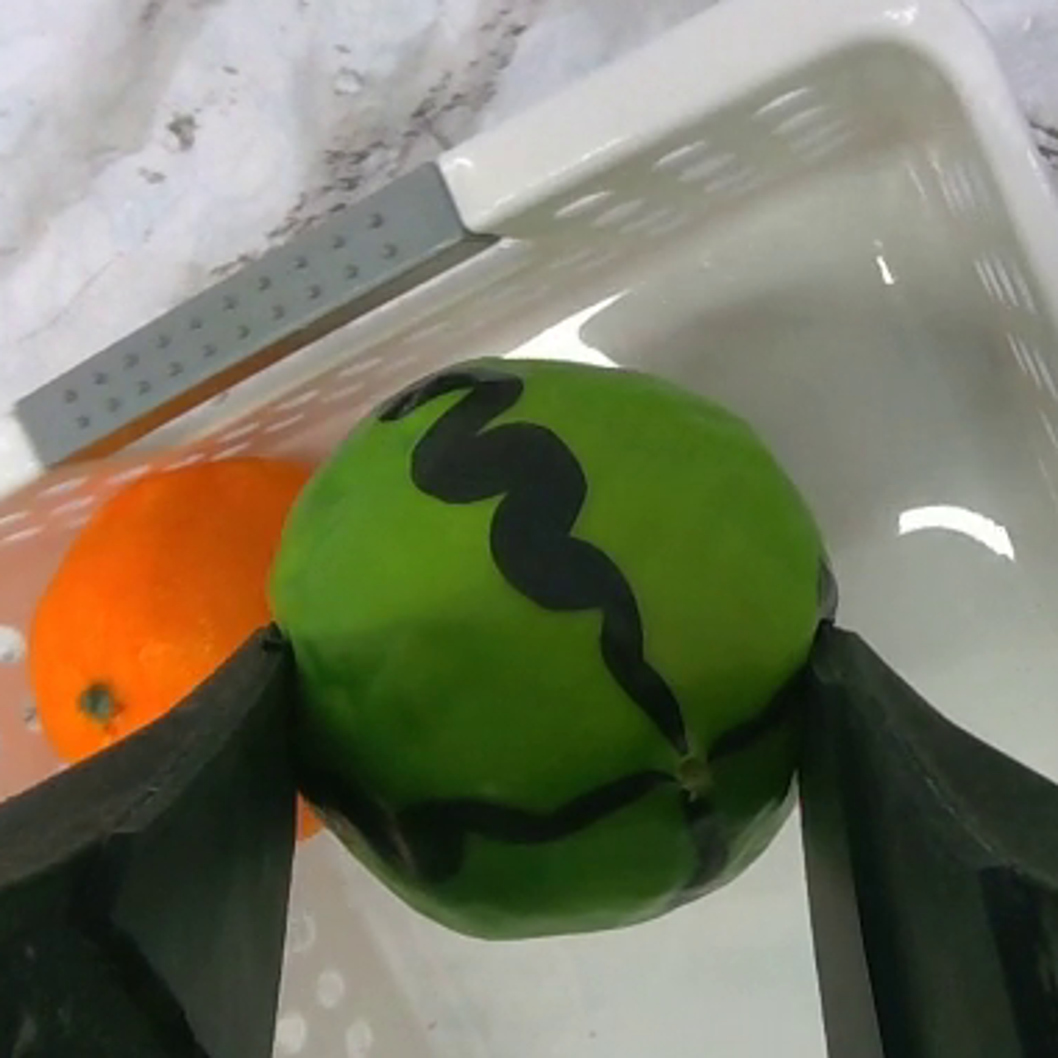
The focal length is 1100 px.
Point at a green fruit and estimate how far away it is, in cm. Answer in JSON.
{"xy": [549, 583], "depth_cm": 11.8}
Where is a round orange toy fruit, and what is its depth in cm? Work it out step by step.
Pixel: (154, 597)
Edges: (36, 697), (297, 463)
Apparent span = √((297 − 36)² + (697 − 463)²) = 351 px
Actual span ≈ 6.2 cm
Depth = focal length × actual span / apparent span = 1100 × 6.2 / 351 = 19.4 cm
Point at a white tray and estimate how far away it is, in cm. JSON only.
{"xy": [792, 212], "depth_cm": 20.6}
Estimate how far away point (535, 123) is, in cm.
13.5
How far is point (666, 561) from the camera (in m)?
0.121
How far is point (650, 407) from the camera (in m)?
0.134
